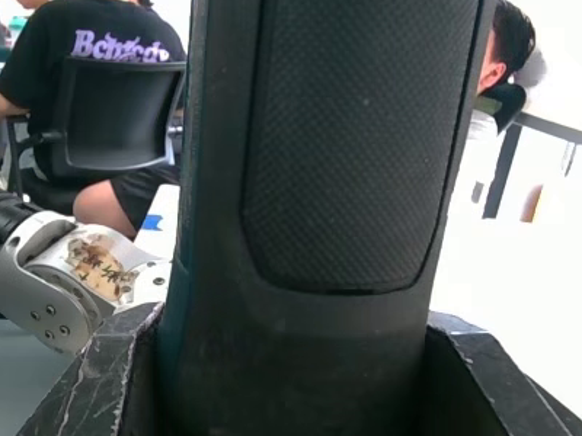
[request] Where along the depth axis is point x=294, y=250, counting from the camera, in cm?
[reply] 6.5 cm.
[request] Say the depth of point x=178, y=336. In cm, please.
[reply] 7.2 cm.
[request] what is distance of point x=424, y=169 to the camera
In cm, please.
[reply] 6.7 cm.
